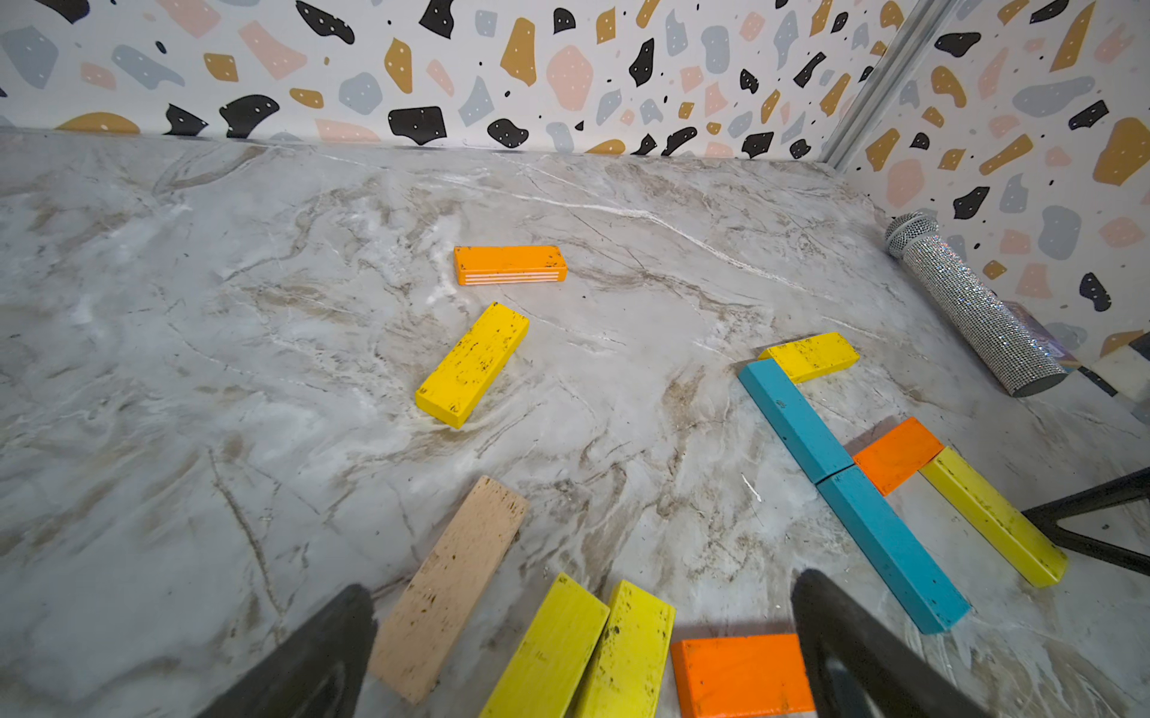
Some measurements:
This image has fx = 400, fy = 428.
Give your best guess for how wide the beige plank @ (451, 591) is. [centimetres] approximately 3.0 cm
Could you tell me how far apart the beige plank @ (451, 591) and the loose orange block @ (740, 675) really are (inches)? approximately 5.4 in
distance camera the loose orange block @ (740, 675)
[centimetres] approximately 18.6 cm
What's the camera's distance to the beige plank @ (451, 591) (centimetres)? approximately 17.9 cm
